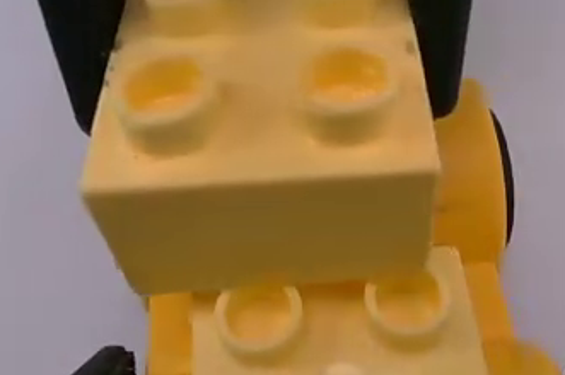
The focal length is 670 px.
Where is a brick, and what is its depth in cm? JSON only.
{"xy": [263, 224], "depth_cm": 6.7}
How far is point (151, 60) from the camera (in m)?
0.070
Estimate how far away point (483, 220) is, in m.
0.094
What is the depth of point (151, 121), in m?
0.064
